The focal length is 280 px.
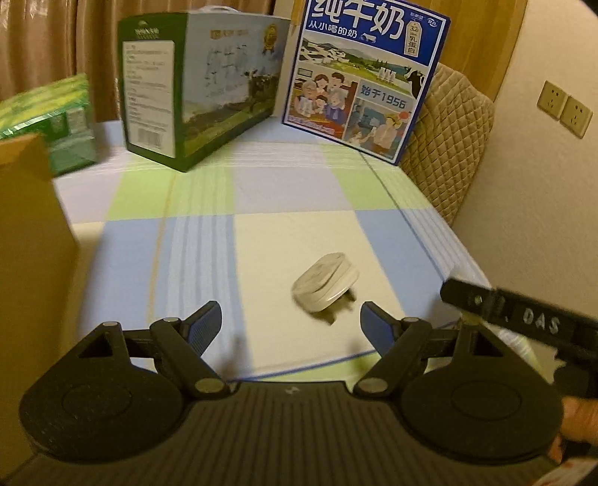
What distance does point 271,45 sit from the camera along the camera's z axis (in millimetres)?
373

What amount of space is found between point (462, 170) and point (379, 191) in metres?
0.445

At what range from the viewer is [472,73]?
1.684 ft

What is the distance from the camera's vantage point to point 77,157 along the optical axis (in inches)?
11.16

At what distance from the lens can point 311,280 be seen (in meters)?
0.212

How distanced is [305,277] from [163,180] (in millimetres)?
217

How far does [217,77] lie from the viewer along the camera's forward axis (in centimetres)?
29.6

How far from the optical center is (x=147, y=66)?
0.799ft

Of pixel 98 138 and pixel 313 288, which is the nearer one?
pixel 313 288

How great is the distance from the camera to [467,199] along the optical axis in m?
0.770

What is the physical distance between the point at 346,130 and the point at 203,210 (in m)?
0.290

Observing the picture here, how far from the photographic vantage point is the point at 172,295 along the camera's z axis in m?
0.212

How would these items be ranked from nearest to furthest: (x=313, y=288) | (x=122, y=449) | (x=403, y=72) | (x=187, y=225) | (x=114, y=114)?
(x=122, y=449)
(x=313, y=288)
(x=187, y=225)
(x=403, y=72)
(x=114, y=114)

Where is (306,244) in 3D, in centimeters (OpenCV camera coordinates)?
(1.4, 0.6, 28.1)

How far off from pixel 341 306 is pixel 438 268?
14.2 cm

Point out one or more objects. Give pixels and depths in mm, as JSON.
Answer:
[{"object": "white plug adapter", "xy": [324, 286], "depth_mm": 203}, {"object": "green milk carton box", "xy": [194, 94], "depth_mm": 275}, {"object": "blue milk box", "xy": [363, 75], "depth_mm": 376}]

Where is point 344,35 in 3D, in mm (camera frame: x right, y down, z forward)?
(81, -312, 343)

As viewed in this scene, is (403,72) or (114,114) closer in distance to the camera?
(403,72)
